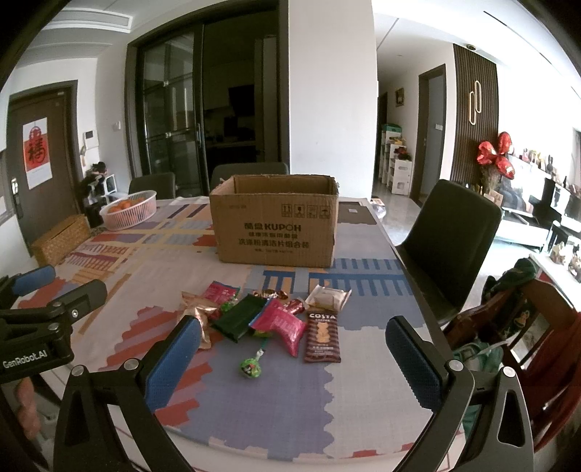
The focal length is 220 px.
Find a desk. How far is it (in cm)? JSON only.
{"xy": [363, 399], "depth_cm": 21.2}
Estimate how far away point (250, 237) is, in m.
0.417
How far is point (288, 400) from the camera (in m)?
0.217
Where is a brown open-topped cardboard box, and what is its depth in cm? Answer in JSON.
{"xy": [275, 221], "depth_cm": 39.4}
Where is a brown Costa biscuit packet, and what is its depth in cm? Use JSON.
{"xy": [322, 337], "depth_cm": 28.8}
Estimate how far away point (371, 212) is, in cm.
69.9
